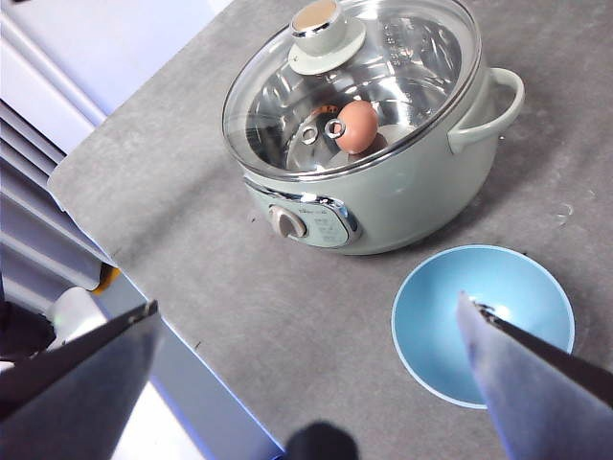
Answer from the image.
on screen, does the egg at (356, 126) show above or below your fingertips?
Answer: In the image, the egg at (356, 126) is above the fingertips.
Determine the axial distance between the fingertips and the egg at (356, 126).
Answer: 0.305 m more.
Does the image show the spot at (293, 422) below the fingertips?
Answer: Yes.
